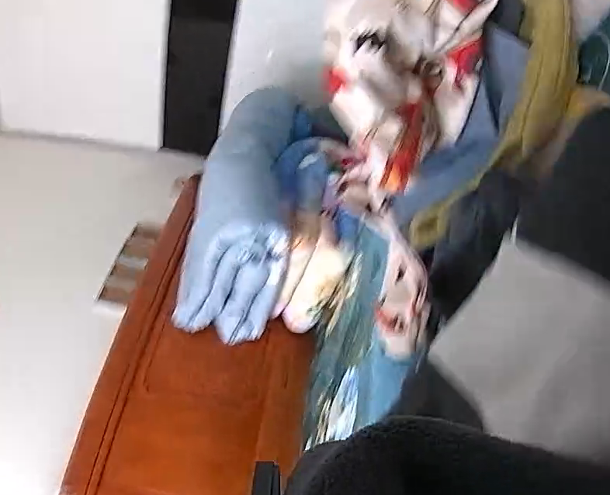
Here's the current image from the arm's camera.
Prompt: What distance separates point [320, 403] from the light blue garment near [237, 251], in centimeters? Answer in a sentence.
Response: From point [320, 403] to the light blue garment near [237, 251] it is 42 cm.

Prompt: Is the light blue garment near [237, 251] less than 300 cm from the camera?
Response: Yes

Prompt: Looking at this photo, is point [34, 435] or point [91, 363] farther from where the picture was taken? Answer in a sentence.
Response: As for point [34, 435] and point [91, 363], the farther away is point [91, 363].

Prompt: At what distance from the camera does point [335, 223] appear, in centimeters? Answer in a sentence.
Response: Along the camera's viewing axis, point [335, 223] is 126 cm out.

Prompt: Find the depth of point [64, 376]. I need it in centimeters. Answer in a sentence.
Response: The distance between the lens and point [64, 376] is 136 cm.

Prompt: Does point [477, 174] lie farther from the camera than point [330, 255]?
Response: No

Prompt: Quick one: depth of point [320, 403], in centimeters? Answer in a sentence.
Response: In camera coordinates, point [320, 403] has a depth of 110 cm.

